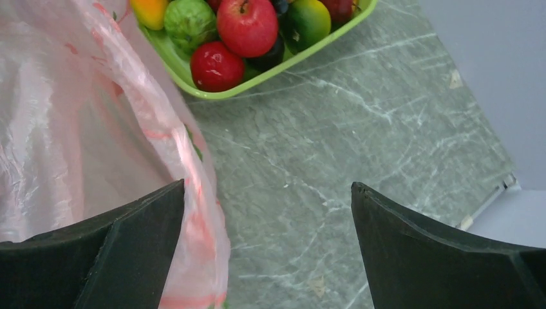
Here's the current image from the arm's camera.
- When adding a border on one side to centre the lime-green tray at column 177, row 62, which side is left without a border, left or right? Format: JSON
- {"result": "right"}
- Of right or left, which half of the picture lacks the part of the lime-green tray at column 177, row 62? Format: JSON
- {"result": "right"}
